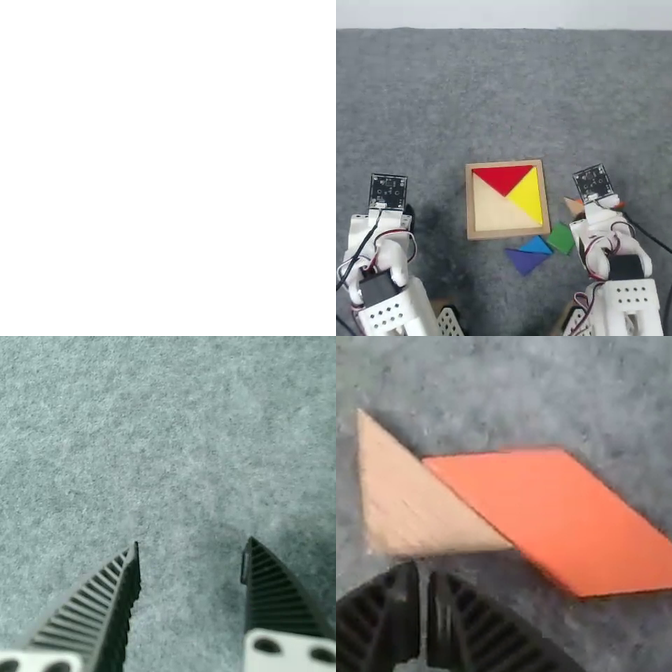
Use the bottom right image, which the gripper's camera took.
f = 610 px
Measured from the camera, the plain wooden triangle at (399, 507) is 0.138 meters away.
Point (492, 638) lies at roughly 0.106 meters from the camera.
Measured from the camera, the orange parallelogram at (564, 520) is 0.146 meters away.
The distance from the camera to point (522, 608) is 0.149 meters.
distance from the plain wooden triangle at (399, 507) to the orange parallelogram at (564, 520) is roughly 0.039 meters
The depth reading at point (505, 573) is 0.149 meters.
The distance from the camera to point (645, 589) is 0.148 meters.
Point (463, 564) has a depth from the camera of 0.147 meters.
